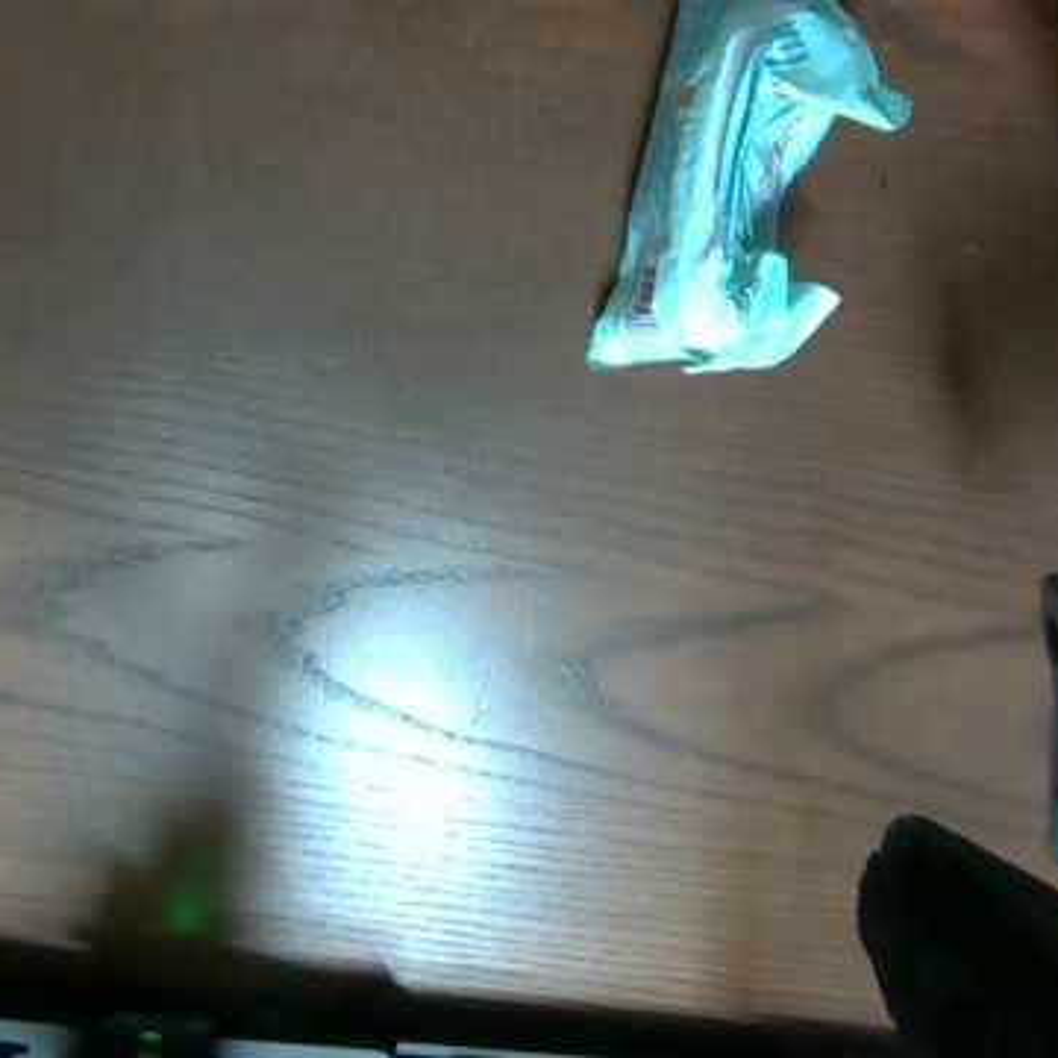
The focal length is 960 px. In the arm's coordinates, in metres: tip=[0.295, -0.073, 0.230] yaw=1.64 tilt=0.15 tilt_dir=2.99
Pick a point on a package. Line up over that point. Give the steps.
Package: at (771, 72)
Going straight down, the gripper lands at: (379, 413)
Gap right in the picture: about 0.100 m
Gap up in the picture: about 0.101 m
Picture right, in the arm's axes = (cos(yaw), sin(yaw)) = (cos(1.64), sin(1.64)) = (-0.069, 0.998)
Picture up, in the arm's axes = (-sin(yaw), cos(yaw)) = (-0.998, -0.069)
Move = gap right * picture right + gap up * picture up = 0.100 * (-0.069, 0.998) + 0.101 * (-0.998, -0.069) = (-0.108, 0.093) m
Target = tip + move = (0.295, -0.073) + (-0.108, 0.093) = (0.187, 0.020) m
Length of the move = sqrt((-0.108)^2 + 0.093^2) = 0.143 m
Lined up before moving (within 0.02 m)? 0.143 >= 0.02, so no
